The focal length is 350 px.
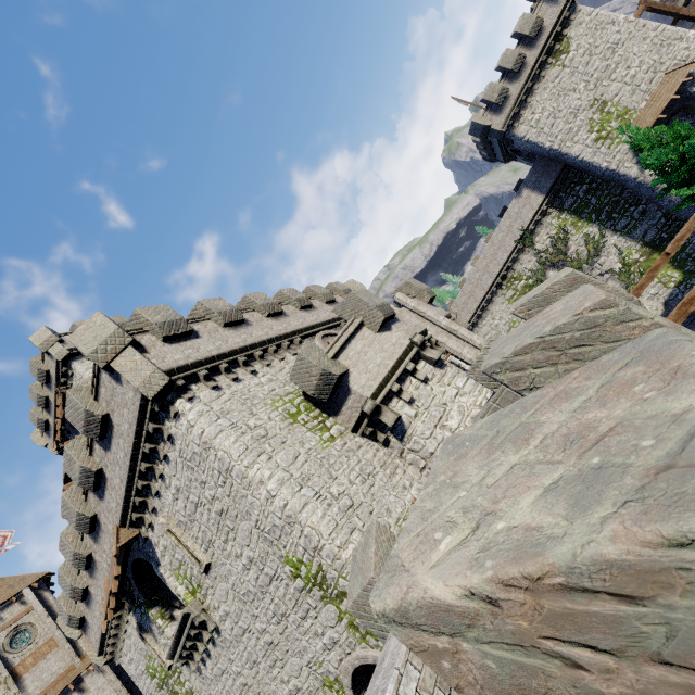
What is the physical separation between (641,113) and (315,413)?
35.6 meters

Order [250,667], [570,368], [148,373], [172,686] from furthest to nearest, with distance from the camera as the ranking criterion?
[172,686] > [250,667] > [148,373] > [570,368]

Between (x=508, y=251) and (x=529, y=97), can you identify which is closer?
(x=529, y=97)

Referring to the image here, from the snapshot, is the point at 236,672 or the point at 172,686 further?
the point at 172,686

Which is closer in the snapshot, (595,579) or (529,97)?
(595,579)

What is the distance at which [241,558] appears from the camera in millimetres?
11852

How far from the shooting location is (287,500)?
33.9 feet

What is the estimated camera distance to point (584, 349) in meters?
3.29

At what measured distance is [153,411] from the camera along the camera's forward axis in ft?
39.1

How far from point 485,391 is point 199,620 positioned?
14.3 m

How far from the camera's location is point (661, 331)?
1645 mm

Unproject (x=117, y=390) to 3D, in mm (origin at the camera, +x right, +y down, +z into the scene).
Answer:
(-8153, 1523, 12336)

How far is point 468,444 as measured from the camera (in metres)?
1.97

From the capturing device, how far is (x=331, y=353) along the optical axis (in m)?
13.8

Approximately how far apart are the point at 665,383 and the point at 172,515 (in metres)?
15.7

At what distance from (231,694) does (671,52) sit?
1913 inches

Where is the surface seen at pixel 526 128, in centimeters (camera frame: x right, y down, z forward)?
(1624, -1989, 3159)

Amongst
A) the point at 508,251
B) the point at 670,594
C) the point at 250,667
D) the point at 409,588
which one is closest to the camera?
the point at 670,594

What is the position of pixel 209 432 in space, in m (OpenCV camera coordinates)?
(-4.51, 2.78, 11.33)

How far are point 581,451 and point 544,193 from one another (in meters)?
40.8

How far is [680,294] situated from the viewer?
103 feet

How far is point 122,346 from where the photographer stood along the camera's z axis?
12.0 meters

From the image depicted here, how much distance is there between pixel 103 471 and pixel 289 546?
9.12 metres
